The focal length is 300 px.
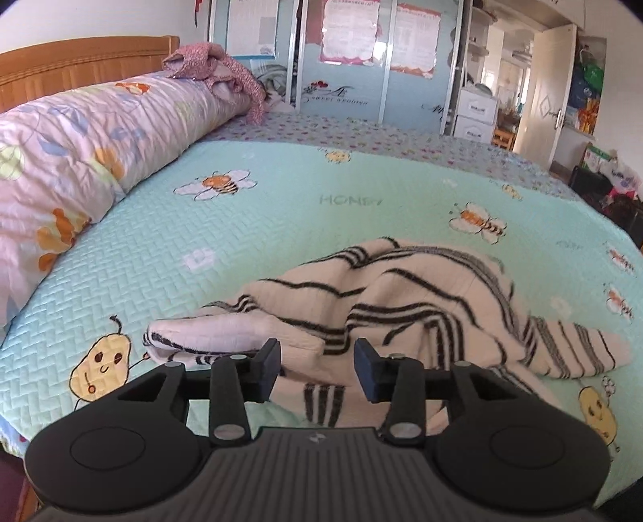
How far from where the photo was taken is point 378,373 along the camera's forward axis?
10.1 cm

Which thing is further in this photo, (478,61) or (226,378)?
(478,61)

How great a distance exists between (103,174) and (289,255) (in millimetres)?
403

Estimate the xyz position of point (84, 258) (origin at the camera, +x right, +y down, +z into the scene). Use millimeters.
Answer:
(-380, -23, 382)

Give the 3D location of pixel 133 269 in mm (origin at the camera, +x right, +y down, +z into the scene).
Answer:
(-269, -5, 379)

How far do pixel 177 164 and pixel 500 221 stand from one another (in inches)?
33.20

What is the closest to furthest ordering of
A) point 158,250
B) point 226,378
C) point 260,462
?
point 260,462, point 226,378, point 158,250

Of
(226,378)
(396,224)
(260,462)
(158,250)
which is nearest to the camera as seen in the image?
(260,462)

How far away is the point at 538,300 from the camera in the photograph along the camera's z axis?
39.3 centimetres

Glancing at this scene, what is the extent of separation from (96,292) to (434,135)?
159.6 cm

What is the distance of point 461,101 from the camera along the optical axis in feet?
6.538

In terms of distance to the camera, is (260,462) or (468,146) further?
(468,146)

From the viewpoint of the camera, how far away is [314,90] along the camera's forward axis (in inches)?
82.27

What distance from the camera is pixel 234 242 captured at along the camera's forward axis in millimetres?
450

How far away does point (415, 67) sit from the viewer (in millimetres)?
1904

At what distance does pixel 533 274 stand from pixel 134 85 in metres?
1.038

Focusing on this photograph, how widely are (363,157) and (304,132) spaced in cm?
38.1

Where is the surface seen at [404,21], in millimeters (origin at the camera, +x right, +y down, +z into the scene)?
(687, -1973, 1660)

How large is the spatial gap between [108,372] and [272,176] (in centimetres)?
55.3

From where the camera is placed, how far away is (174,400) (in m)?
0.073

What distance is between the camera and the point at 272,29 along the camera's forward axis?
1.762m

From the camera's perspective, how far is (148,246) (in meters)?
0.425

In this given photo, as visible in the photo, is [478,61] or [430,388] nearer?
[430,388]
